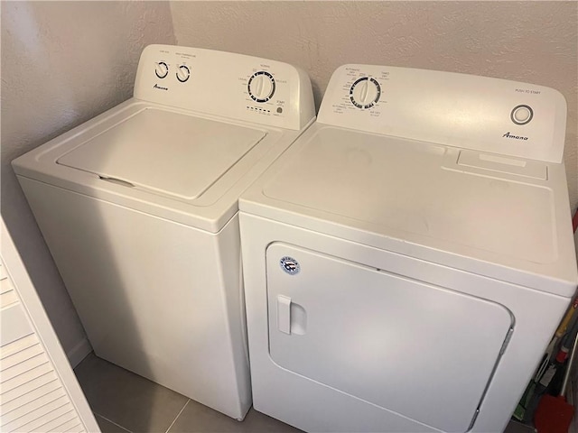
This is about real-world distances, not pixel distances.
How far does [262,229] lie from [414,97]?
0.57 m

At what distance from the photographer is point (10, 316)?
792 mm

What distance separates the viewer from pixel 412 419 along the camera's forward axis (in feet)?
3.90

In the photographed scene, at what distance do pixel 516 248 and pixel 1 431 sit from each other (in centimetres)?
105

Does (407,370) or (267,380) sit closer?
(407,370)

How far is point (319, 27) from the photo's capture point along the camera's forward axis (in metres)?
1.46

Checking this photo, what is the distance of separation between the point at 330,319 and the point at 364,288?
0.49ft

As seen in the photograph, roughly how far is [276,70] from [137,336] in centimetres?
91

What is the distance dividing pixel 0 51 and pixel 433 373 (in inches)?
51.8

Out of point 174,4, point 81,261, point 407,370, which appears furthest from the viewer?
point 174,4

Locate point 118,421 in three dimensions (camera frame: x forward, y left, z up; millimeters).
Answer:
(1517, 557, -673)

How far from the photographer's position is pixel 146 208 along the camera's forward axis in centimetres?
106

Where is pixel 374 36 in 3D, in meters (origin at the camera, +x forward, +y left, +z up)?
(1.40, -0.26, 0.54)

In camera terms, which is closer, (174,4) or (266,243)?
(266,243)

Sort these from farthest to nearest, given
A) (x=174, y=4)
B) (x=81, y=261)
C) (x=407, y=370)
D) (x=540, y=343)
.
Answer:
(x=174, y=4), (x=81, y=261), (x=407, y=370), (x=540, y=343)

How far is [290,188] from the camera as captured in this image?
1.07 metres

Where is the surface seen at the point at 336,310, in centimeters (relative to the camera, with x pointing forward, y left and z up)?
(108, -11, -22)

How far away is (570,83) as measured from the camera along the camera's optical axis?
1239mm

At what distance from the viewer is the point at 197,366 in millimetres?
1388

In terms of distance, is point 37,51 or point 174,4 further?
point 174,4

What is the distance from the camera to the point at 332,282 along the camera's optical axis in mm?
1038

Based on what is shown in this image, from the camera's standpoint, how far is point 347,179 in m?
1.10

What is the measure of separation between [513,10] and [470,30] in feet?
0.37
